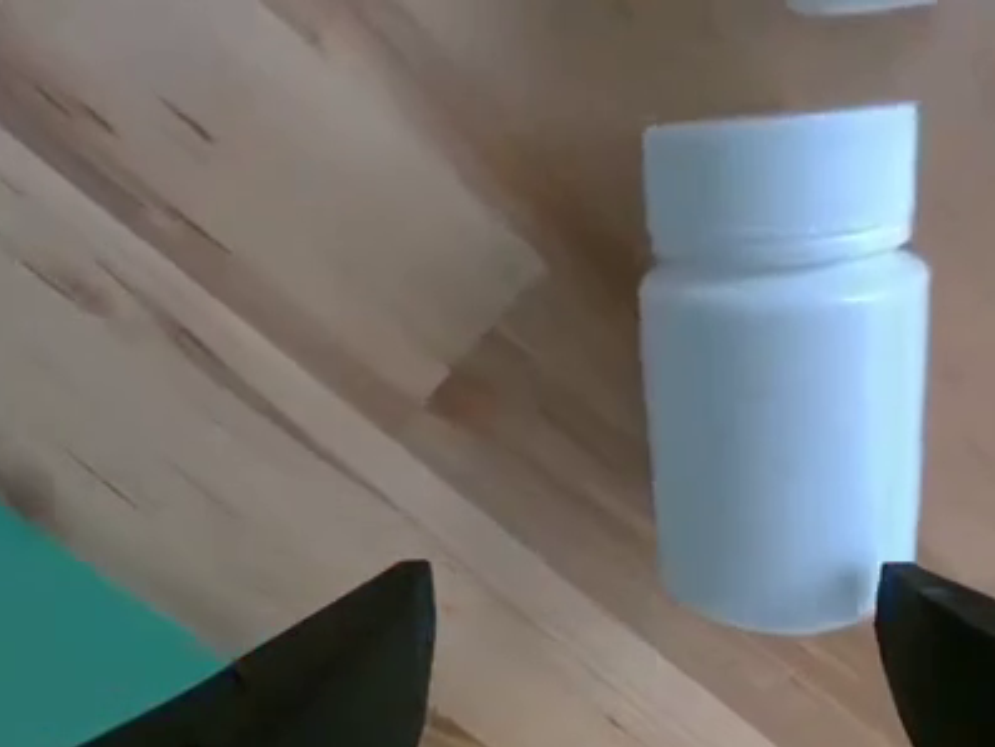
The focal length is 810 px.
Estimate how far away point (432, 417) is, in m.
0.149
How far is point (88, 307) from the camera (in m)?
0.143
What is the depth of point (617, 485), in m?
0.153
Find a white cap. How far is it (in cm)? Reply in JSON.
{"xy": [763, 179], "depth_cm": 9.5}
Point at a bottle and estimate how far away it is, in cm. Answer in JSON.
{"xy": [785, 287], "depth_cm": 9.9}
